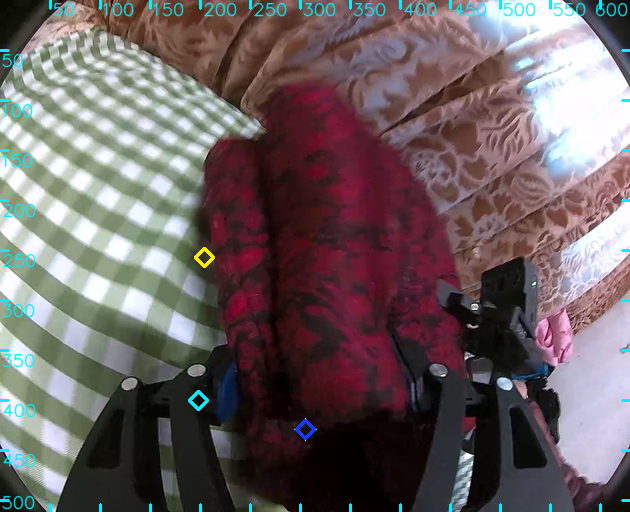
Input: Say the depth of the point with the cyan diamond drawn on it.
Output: Around 6.1 cm.
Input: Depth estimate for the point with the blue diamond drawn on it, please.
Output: About 7.4 cm.
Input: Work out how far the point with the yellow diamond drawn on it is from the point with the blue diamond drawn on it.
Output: Around 12.0 cm, point to point.
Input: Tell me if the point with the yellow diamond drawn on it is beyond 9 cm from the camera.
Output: yes
